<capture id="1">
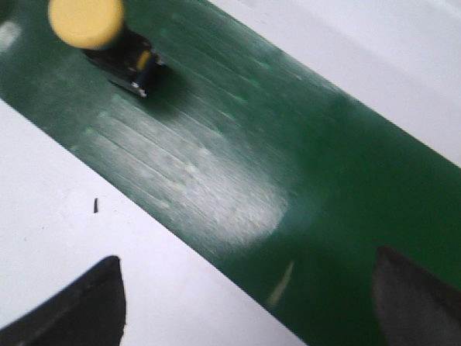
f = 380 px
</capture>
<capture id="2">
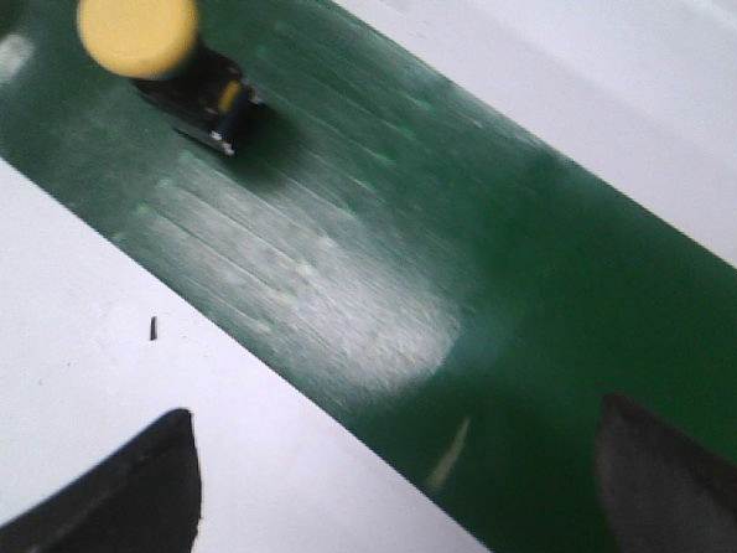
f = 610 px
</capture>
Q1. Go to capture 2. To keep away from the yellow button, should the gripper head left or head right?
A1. Right.

